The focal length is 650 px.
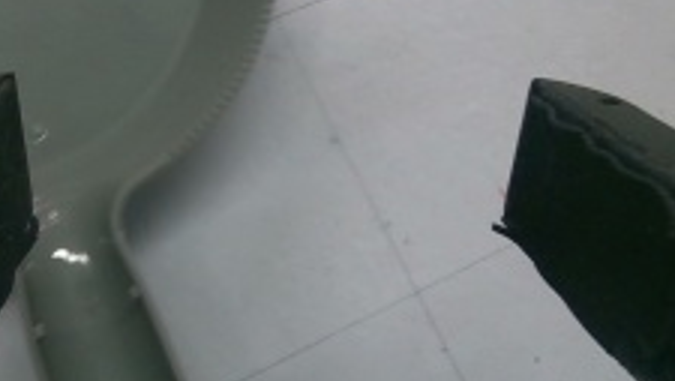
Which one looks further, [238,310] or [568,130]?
[238,310]

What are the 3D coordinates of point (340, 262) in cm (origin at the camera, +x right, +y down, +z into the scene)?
(0.0, 2.0, 18.7)

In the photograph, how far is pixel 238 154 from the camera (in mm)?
187

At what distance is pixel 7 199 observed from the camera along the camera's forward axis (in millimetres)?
90

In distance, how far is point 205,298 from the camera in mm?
176

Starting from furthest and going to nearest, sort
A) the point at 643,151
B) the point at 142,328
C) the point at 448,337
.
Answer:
the point at 448,337 → the point at 142,328 → the point at 643,151

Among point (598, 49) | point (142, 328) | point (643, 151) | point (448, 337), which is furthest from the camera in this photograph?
point (598, 49)

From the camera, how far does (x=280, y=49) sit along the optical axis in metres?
0.198

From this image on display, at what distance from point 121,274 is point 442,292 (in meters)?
0.090

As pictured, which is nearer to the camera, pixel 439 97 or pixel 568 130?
pixel 568 130

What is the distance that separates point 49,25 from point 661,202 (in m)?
0.165

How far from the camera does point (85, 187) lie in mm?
173

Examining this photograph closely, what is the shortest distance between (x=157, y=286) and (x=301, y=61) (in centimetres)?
8.0

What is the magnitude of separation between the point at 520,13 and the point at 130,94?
126 mm

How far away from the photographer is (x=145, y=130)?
7.16 inches

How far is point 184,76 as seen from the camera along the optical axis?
188mm

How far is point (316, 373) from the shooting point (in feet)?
0.584

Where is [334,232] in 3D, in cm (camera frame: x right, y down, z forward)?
(-0.2, 1.2, 18.8)

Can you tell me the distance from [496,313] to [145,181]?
4.16 inches

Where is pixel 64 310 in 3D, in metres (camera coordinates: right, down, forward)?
(-0.071, 0.032, 0.162)

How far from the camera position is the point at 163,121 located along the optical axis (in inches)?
7.23

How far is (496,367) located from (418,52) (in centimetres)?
9.5

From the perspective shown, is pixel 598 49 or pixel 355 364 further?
pixel 598 49
